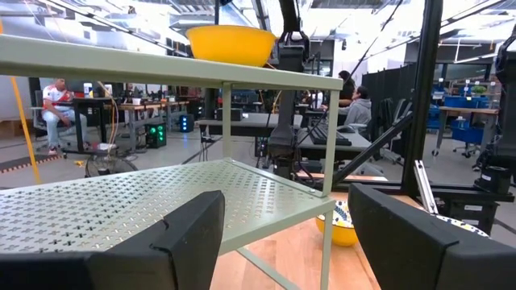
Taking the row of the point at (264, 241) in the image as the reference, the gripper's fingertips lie above it.
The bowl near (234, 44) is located 25.1 centimetres from the end effector's fingertips.
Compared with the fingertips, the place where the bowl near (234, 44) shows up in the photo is higher.
